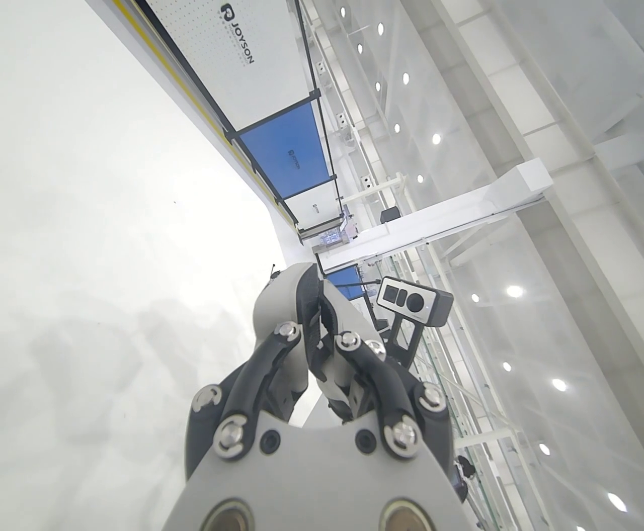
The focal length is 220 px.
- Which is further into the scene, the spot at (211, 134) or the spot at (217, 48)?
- the spot at (211, 134)
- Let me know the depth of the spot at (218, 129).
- 1.67 meters
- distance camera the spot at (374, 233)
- 3.31 meters
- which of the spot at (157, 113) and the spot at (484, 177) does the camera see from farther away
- the spot at (484, 177)
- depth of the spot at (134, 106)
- 0.26 meters
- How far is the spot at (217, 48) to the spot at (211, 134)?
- 0.46 meters
